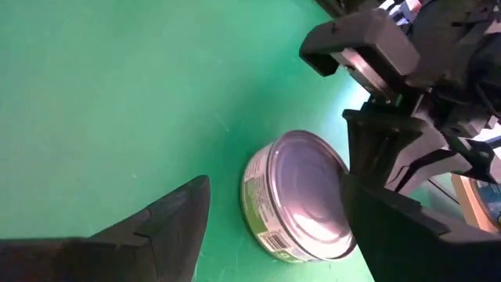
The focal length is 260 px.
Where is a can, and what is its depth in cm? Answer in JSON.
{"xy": [296, 169], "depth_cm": 15.3}
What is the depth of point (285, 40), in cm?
30.3
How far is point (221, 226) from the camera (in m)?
0.15
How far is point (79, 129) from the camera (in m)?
0.12
